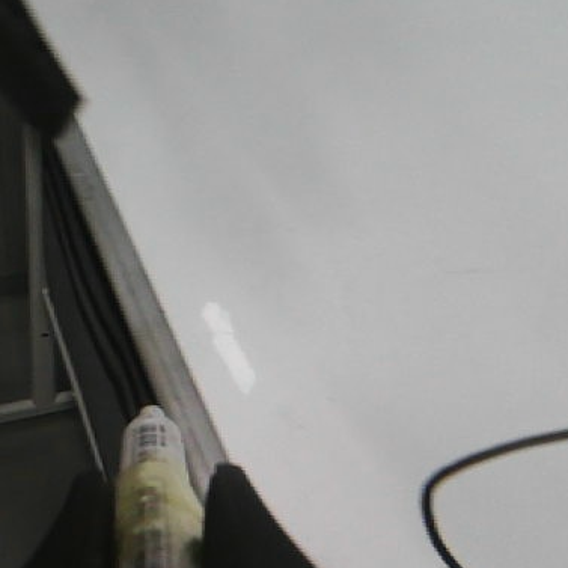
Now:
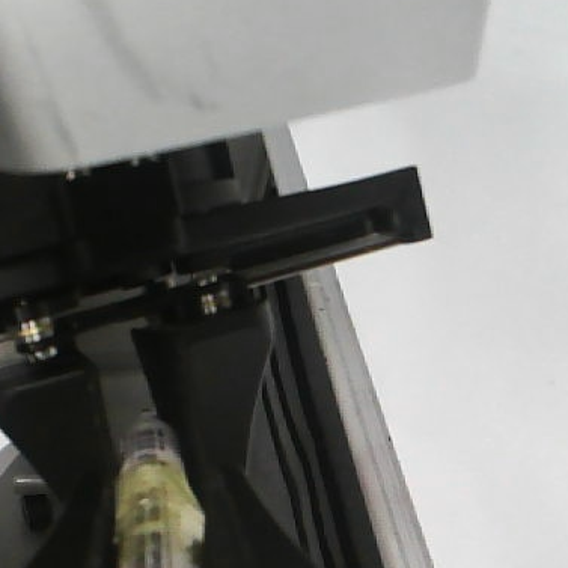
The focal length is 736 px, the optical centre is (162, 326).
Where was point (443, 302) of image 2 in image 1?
[197, 169]
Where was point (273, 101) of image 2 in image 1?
moved
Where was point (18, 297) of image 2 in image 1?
moved
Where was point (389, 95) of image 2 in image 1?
moved
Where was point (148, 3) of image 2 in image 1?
out of view
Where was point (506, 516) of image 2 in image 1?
[264, 353]
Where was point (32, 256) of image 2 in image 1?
moved
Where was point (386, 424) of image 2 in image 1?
[158, 293]
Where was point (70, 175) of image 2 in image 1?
out of view
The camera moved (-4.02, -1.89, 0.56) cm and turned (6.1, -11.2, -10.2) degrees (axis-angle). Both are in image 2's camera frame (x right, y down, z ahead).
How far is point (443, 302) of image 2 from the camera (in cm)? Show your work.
Same point in image 1: (197, 169)
Lens distortion: small
Corrected for the turn = (197, 169) rotated by (-6.1, 11.2, 10.2) degrees = (363, 267)
Parallax in x = 363 - 443 = -80 px
Pixels from centre = 363 - 162 = 201 px
Depth = (focal length × move right - pixels from centre × move ahead) / parallax = (736 × (-4.02) - 201 × 0.56) / (-80) = (-2958.72 - 112.56) / (-80) = -3071.28 / (-80) = 38.4 cm
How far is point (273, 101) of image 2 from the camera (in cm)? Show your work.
Same point in image 1: it moved, so can't triangulate
Estimated depth ≈ 7.3 cm
